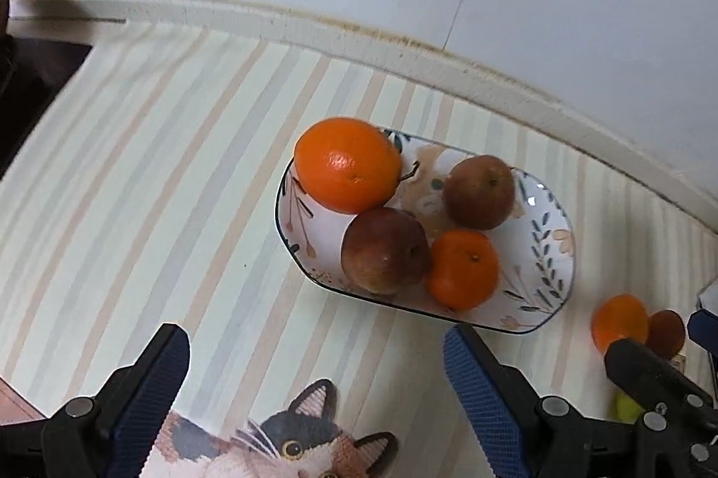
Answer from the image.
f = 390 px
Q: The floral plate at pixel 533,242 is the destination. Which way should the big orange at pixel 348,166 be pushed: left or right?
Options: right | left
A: right
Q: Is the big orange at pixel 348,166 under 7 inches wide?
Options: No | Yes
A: Yes
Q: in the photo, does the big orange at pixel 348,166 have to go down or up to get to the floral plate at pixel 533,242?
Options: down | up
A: down
